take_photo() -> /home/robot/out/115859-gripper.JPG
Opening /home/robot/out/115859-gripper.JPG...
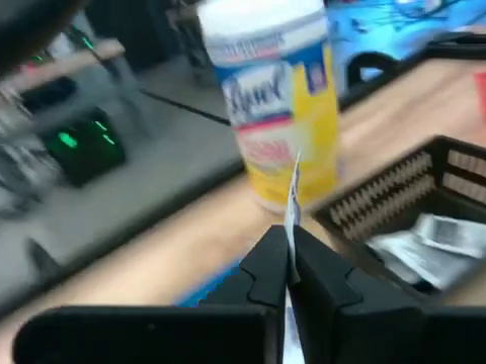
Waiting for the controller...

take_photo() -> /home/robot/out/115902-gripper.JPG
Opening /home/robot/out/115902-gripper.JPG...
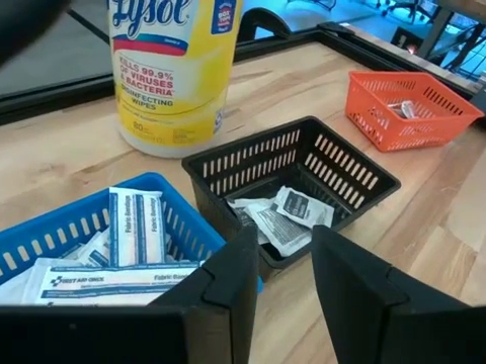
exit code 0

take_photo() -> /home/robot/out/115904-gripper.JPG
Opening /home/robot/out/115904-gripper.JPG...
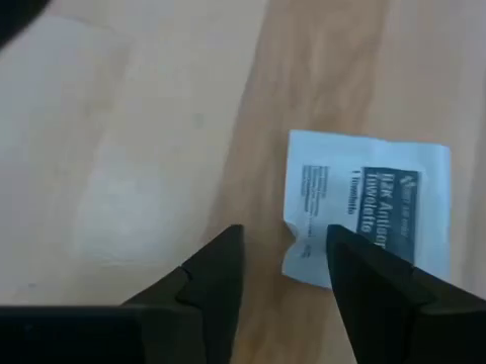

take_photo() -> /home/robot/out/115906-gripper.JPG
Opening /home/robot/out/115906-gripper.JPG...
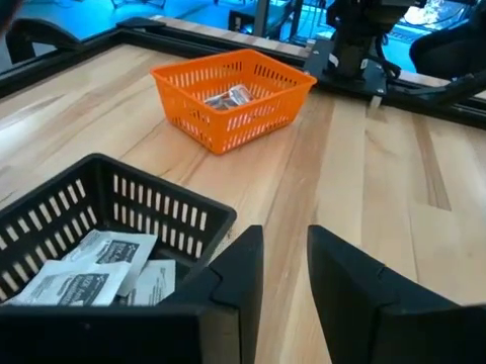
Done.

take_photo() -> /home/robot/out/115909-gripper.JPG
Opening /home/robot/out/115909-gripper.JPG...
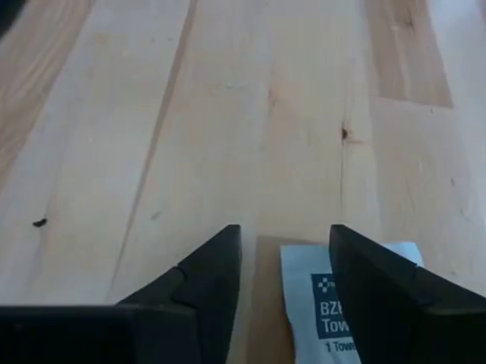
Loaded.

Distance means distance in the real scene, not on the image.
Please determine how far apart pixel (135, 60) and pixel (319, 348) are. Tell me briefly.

Straight-line distance, pixel (135, 60) to pixel (319, 348): 0.14 m.

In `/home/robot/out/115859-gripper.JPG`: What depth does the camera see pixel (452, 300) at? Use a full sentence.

Looking through the camera, pixel (452, 300) is about 0.23 m away.

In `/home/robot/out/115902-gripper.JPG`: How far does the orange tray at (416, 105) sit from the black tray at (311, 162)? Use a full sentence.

Taking depth into account, the black tray at (311, 162) and the orange tray at (416, 105) are 0.27 m apart.

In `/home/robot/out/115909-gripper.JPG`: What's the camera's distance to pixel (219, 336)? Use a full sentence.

Pixel (219, 336) lies at roughly 0.08 m from the camera.

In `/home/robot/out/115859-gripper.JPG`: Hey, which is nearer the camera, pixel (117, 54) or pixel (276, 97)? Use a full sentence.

From the camera's viewpoint, the closer of pixel (117, 54) and pixel (276, 97) is pixel (276, 97).

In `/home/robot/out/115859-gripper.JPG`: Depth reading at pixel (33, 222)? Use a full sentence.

The camera is separated from pixel (33, 222) by 2.55 m.

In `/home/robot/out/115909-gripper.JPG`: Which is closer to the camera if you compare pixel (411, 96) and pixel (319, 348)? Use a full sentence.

For pixel (411, 96) versus pixel (319, 348), closer to the camera is pixel (319, 348).

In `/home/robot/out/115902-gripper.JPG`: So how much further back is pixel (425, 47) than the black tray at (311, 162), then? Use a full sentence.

The difference in camera distance, pixel (425, 47) minus the black tray at (311, 162), is 1.38 m.

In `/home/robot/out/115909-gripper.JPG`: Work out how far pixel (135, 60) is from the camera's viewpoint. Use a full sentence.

Pixel (135, 60) lies at roughly 0.15 m from the camera.

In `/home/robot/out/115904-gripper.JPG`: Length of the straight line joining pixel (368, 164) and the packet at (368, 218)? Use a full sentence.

Taking depth into account, pixel (368, 164) and the packet at (368, 218) are 0.02 m apart.

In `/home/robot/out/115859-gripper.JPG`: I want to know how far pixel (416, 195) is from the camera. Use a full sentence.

From the look of it, pixel (416, 195) is 0.31 m from the camera.

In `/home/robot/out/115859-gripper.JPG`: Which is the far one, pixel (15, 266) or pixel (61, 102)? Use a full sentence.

Of pixel (15, 266) and pixel (61, 102), the one farther from the camera is pixel (61, 102).

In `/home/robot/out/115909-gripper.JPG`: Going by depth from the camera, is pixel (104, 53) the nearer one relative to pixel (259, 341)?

no

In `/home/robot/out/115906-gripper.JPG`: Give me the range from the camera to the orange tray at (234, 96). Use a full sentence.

The camera sees the orange tray at (234, 96) at a depth of 0.39 m.

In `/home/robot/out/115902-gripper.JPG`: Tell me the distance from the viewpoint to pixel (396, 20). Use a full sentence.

From the look of it, pixel (396, 20) is 3.76 m from the camera.

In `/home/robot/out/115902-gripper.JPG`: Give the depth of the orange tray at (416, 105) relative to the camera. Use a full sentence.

From the lens, the orange tray at (416, 105) is about 0.50 m away.

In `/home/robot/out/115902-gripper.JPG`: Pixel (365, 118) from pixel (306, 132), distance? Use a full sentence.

distance from pixel (365, 118) to pixel (306, 132) is roughly 0.13 m

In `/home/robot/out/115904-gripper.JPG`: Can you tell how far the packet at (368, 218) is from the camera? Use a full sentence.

Seen from the camera, the packet at (368, 218) lies at a depth of 0.12 m.

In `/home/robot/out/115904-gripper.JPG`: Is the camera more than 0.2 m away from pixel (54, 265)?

no

